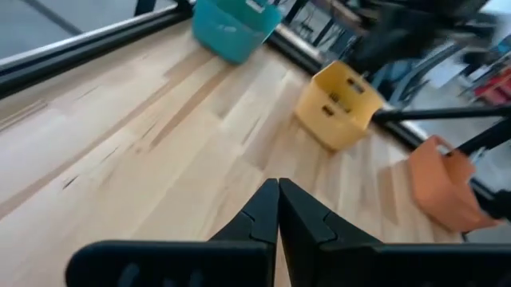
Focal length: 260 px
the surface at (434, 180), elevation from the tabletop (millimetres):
56
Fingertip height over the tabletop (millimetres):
182
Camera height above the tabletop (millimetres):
260
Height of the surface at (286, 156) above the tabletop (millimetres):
0
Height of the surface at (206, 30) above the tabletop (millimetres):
33
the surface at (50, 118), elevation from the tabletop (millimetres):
0
